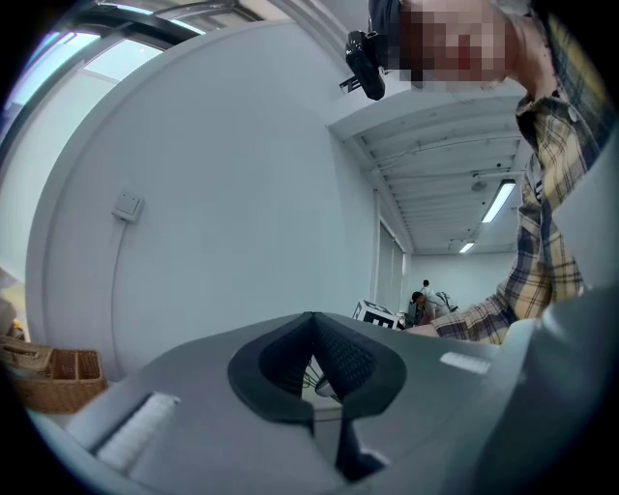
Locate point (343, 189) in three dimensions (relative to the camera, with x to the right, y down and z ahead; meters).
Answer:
(0.271, -0.456, 1.162)

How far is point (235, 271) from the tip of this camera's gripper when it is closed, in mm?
509

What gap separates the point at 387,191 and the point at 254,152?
6.396 feet

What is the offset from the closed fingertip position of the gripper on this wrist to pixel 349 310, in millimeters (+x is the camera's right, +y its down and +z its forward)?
(320, 517, 1055)

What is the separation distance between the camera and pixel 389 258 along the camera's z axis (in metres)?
2.777

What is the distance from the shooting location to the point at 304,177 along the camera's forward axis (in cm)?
81.8

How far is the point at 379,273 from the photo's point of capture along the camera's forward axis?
7.378 feet

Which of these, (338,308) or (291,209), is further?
(338,308)

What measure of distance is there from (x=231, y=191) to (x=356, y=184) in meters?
1.217

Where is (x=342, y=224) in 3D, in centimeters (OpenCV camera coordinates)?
(24.6, -15.4, 111.7)

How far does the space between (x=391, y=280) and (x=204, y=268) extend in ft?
10.692

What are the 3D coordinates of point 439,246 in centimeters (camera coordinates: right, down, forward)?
(410.4, 5.4, 379.1)

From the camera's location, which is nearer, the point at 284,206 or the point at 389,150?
the point at 284,206

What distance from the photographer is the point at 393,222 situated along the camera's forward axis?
101.30 inches

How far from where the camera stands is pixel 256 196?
59.6 centimetres

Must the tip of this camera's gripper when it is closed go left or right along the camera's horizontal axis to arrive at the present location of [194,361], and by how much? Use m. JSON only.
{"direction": "left", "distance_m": 0.062}

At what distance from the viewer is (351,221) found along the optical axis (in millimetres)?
1234

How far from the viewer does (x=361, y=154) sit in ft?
4.316

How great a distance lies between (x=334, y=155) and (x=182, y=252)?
1207mm

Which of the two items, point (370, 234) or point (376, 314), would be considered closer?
point (376, 314)

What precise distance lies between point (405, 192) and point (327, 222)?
6.139 feet

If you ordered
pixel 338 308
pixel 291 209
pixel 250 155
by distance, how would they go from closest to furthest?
pixel 250 155, pixel 291 209, pixel 338 308

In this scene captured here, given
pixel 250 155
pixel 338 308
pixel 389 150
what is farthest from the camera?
pixel 389 150

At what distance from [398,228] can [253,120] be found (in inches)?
122.73

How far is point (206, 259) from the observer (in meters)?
0.443

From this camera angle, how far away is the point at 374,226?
5.564ft

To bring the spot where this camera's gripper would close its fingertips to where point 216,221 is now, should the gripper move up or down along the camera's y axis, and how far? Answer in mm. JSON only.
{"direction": "up", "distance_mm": 135}
